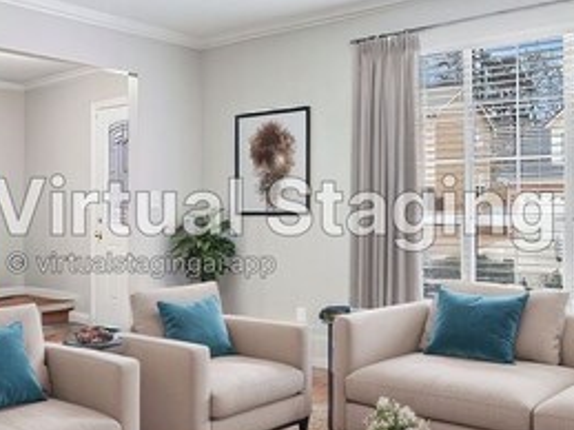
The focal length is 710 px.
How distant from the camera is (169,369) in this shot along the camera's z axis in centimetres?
344

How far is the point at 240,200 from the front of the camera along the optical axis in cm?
647

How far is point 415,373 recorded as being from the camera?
11.5 ft

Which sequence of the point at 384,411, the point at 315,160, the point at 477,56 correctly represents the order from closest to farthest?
the point at 384,411, the point at 477,56, the point at 315,160

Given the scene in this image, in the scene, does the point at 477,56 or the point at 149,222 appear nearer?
the point at 477,56

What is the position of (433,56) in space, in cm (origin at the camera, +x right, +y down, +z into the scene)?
(110, -119, 521)

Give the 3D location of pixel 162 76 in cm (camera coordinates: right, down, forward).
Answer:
(-109, -124, 644)

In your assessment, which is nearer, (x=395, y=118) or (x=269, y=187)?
(x=395, y=118)

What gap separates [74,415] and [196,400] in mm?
572

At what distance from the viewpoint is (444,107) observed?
5124 mm

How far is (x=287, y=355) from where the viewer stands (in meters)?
3.92

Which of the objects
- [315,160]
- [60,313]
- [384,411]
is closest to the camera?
[384,411]

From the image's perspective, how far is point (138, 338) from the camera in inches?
143

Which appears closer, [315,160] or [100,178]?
[315,160]

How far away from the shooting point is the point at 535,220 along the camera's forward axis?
4.63 meters

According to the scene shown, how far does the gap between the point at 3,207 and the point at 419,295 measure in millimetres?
6237

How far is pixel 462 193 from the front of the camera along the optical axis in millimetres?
5018

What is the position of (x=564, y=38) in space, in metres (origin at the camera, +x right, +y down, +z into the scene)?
(1.83, -1.16, 4.52)

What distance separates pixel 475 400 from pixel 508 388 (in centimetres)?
16

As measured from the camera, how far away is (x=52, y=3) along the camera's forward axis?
5.47 metres

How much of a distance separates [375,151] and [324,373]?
5.88 ft

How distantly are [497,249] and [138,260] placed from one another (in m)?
3.10

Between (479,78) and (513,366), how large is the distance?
2.25 metres
